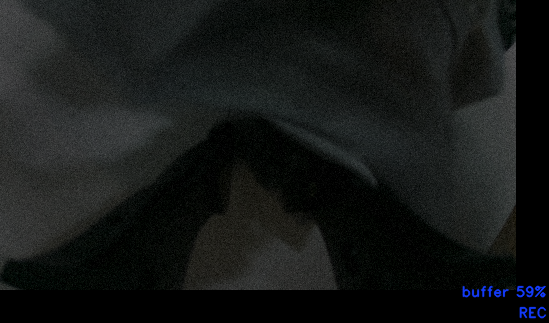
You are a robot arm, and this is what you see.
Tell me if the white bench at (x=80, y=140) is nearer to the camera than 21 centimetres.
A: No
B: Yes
B
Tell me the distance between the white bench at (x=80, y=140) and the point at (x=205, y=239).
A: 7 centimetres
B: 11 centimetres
A
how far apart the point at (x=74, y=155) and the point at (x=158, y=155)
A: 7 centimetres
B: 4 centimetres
B
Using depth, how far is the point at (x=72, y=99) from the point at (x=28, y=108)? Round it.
2 centimetres
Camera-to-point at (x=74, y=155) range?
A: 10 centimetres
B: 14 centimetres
A
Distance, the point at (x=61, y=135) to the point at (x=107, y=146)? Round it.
2 centimetres
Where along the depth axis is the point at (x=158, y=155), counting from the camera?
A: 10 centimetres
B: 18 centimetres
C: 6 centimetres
A
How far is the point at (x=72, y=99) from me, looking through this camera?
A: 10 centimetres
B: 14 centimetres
A
